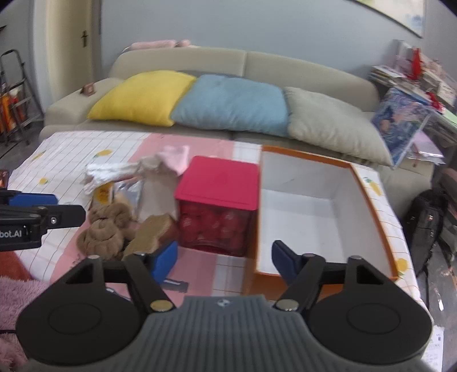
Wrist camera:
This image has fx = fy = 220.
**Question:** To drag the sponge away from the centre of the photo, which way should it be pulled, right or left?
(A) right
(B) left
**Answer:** (B)

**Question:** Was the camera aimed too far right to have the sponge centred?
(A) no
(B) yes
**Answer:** (B)

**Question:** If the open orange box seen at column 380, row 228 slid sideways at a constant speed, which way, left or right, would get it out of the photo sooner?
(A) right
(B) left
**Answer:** (A)

